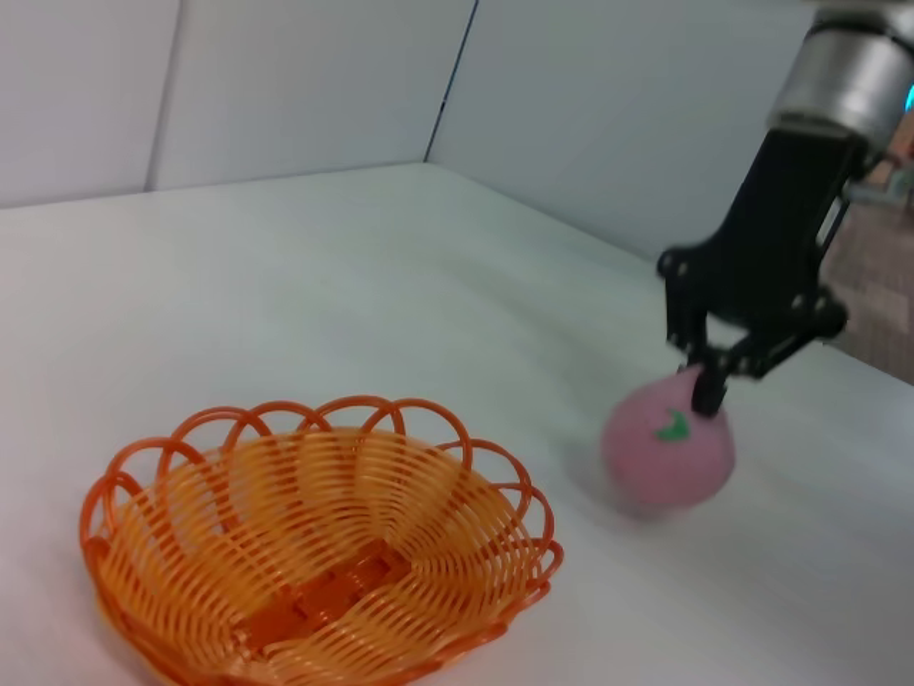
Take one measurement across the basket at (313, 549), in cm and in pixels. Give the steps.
Real span ≈ 15.6 cm
Opposite edges: (80, 541), (554, 541)
Span in the image = 554 - 80 = 474 px
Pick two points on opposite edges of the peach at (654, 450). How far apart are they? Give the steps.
Real span ≈ 5.9 cm
Opposite edges: (604, 471), (728, 421)
Span in the image = √((728 - 604)² + (471 - 421)²) = 134 px
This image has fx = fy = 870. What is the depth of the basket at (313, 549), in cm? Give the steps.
Distance from the camera = focal length · real span / span in the image = 870 · 15.6 / 474 = 28.6 cm
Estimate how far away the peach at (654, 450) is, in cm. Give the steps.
Distance from the camera = focal length · real span / span in the image = 870 · 5.9 / 134 = 38.3 cm
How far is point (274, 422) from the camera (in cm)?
38.4
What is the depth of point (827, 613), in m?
0.399
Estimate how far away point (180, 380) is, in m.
0.389
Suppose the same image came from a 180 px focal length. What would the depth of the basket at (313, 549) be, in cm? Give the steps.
Distance from the camera = focal length · real span / span in the image = 180 · 15.6 / 474 = 5.9 cm
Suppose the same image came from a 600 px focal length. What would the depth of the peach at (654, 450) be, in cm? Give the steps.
Distance from the camera = focal length · real span / span in the image = 600 · 5.9 / 134 = 26.4 cm
